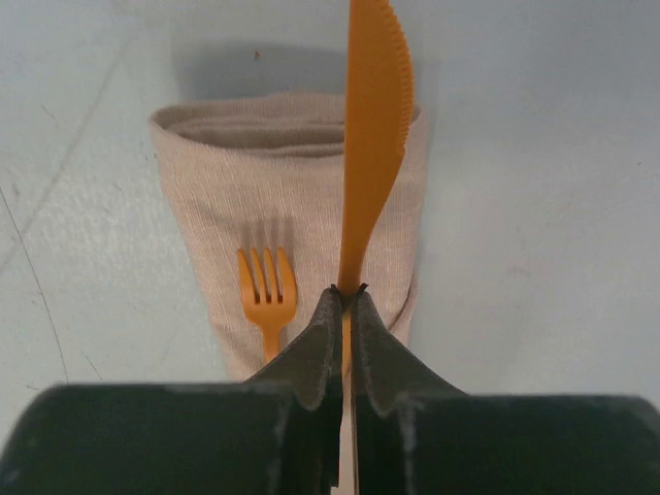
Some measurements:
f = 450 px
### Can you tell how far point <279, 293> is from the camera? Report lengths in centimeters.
18.8 centimeters.

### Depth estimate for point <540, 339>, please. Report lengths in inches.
8.9 inches.

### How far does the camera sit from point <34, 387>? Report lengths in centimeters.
24.1 centimeters.

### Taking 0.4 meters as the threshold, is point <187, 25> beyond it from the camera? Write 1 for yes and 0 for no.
0

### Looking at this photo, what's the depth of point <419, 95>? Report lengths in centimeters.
16.2 centimeters.

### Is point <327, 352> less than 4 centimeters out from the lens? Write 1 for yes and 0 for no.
0

